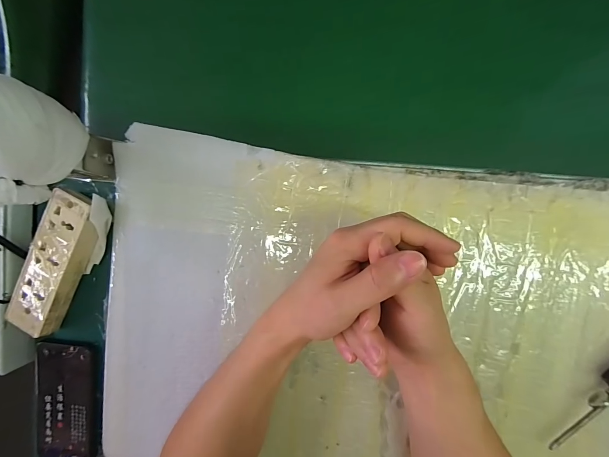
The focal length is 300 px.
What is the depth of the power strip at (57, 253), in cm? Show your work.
Endpoints: (83, 197), (29, 335)
Actual size ≈ 17.3 cm
Size in the image = sqrt((83 - 29)^2 + (335 - 197)^2) = 148 px
Distance = focal length * actual size / size in the image = 300 * 17.3 / 148 = 35.1 cm
